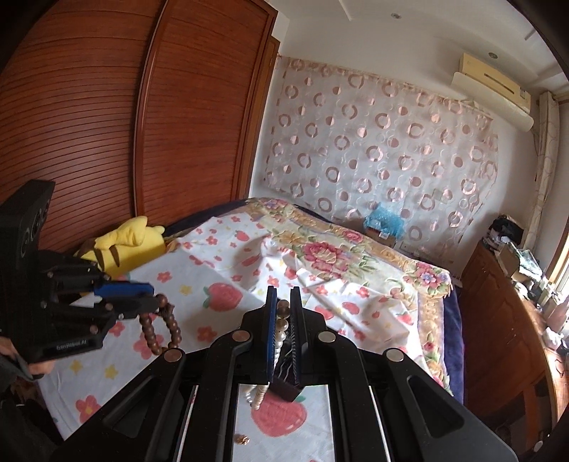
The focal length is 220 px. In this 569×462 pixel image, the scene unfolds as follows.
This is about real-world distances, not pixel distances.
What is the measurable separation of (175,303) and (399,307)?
0.78 m

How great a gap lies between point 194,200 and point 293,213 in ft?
2.17

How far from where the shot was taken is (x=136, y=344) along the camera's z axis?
0.27 metres

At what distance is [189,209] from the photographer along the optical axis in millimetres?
1123

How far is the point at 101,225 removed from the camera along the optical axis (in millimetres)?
698

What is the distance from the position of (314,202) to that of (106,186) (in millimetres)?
1868

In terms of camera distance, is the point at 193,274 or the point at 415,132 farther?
the point at 415,132

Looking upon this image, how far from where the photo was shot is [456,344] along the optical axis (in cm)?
68.6

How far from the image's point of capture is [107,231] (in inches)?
28.93

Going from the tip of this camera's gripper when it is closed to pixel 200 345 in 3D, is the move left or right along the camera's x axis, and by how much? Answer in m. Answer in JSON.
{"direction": "left", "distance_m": 0.137}

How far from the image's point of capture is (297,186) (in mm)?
2225

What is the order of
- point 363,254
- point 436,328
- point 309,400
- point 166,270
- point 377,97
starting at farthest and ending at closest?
point 377,97 > point 363,254 > point 436,328 > point 166,270 > point 309,400

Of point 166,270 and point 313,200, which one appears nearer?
point 166,270

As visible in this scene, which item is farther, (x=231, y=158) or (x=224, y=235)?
(x=231, y=158)

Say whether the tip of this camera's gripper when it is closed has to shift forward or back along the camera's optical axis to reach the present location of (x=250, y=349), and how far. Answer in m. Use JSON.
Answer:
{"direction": "back", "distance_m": 0.054}

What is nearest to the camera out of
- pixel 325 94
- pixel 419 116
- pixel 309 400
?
pixel 309 400

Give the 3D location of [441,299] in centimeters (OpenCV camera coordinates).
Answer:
(87.9, 33.0, 95.5)

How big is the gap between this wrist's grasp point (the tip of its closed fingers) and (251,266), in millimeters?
704

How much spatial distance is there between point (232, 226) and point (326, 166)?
4.238 ft

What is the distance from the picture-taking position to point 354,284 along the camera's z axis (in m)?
0.95

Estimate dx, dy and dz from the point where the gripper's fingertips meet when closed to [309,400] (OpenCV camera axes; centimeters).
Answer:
(3.9, 20.5, 13.4)

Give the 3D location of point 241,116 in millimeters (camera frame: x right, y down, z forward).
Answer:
(-253, -739, 1153)

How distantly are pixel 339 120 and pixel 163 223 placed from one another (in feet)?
5.61

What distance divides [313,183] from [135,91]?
179.9cm

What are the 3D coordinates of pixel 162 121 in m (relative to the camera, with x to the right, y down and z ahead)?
(-0.521, -0.508, 0.737)

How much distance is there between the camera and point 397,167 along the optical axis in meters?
1.71

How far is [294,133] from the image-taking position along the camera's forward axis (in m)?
2.02
